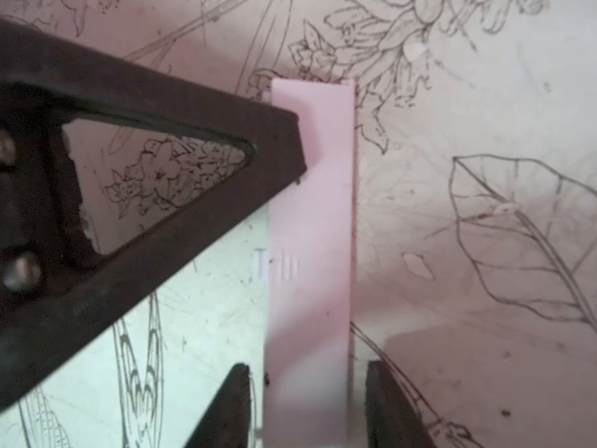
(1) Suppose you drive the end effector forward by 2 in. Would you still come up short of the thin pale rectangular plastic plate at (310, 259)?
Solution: no
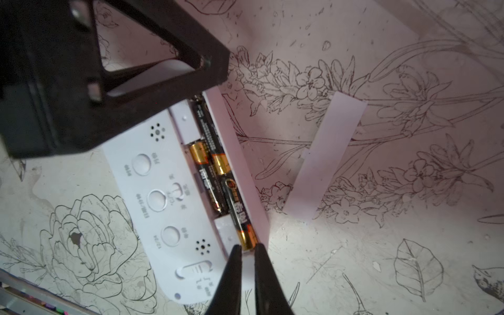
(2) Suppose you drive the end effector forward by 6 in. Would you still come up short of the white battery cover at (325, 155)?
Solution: no
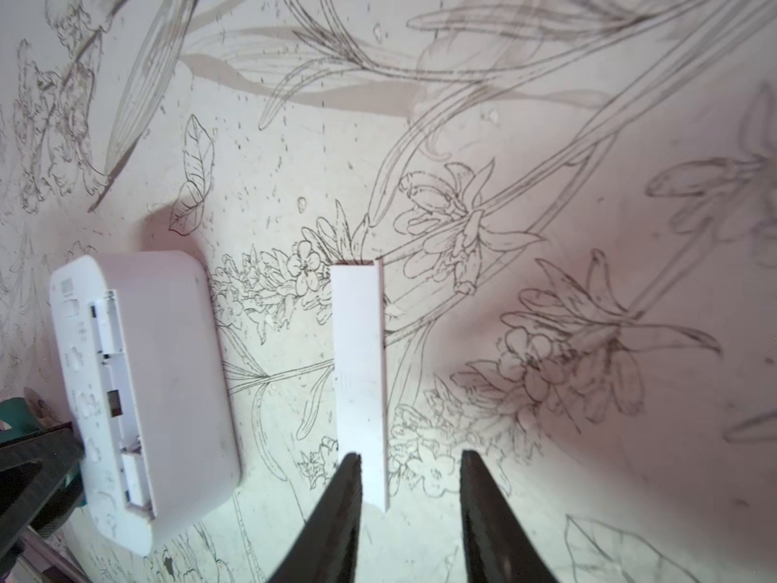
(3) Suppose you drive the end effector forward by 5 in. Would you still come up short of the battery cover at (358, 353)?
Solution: no
